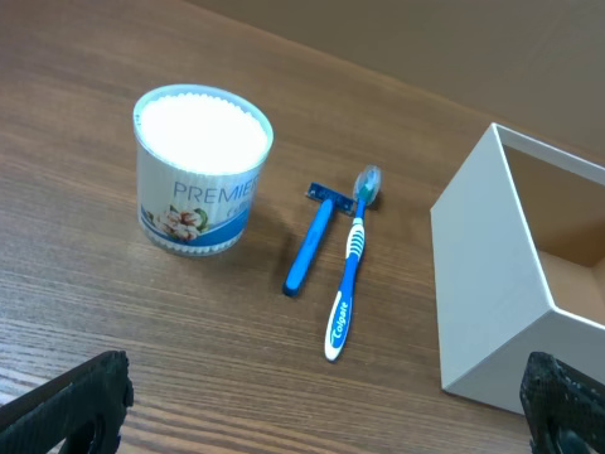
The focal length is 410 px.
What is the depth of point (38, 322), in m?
0.214
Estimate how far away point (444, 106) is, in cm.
58.6
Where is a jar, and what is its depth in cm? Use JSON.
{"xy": [203, 170], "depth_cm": 22.2}
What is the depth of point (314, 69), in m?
0.527
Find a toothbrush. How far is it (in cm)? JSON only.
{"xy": [347, 284], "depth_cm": 28.8}
